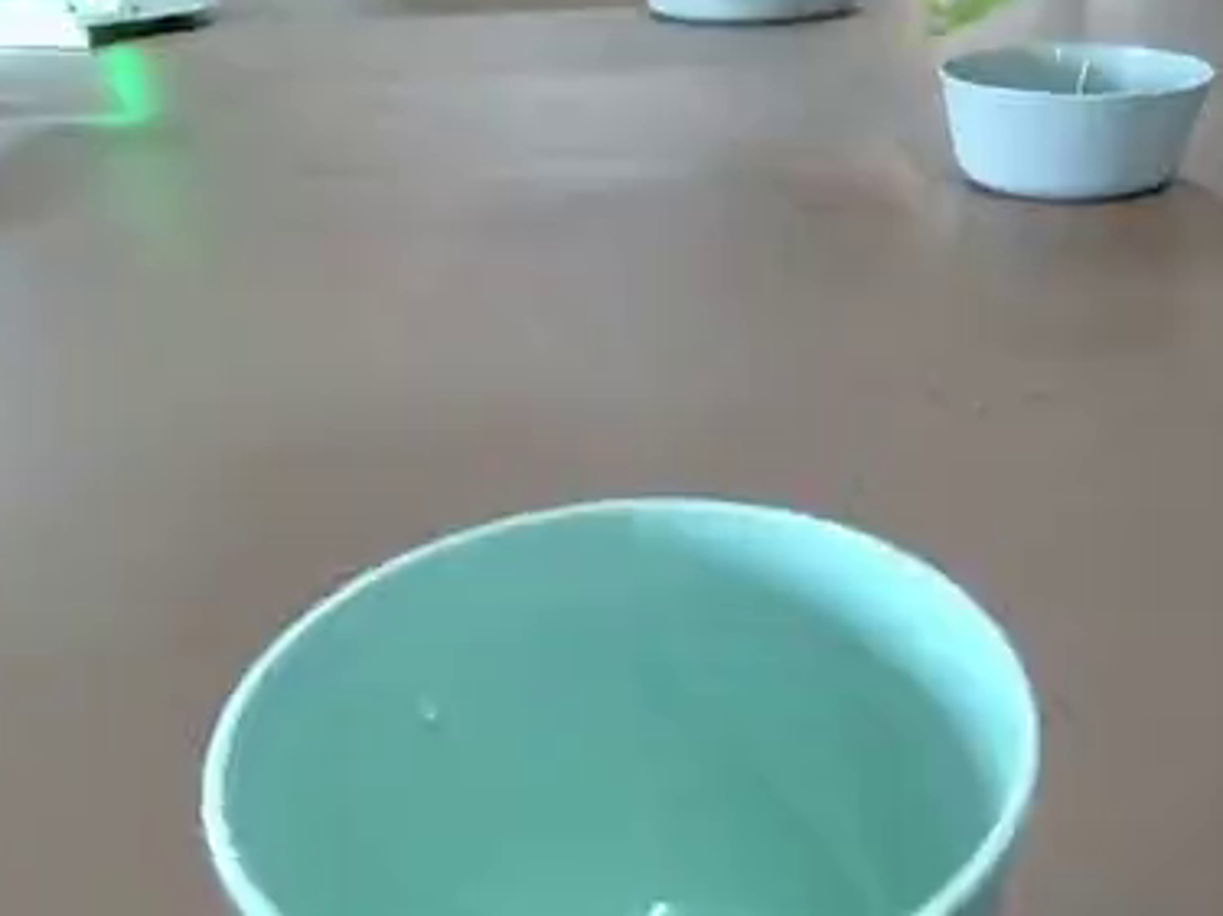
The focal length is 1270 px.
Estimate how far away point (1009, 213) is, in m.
0.533
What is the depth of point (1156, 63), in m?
0.576
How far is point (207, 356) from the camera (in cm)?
42.0
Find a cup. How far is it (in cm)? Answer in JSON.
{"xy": [618, 813], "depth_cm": 15.2}
